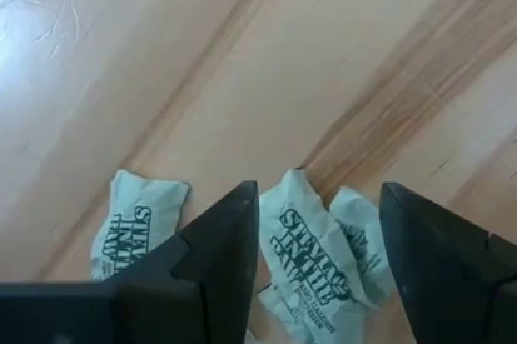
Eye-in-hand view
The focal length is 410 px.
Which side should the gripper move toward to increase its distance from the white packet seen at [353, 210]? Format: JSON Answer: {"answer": "left"}
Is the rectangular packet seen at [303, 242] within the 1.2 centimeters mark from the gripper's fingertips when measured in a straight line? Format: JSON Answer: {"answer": false}
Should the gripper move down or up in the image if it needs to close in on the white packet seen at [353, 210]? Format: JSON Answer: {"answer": "down"}
